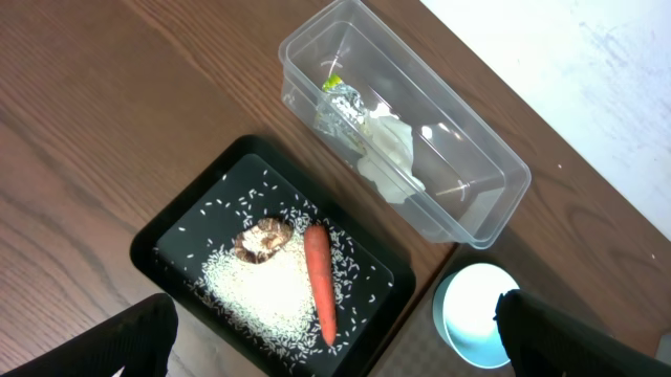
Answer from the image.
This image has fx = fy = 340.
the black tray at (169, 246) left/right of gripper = left
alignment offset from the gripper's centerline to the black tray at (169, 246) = left 18.4cm, down 14.8cm
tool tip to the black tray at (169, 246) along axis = 23.4cm
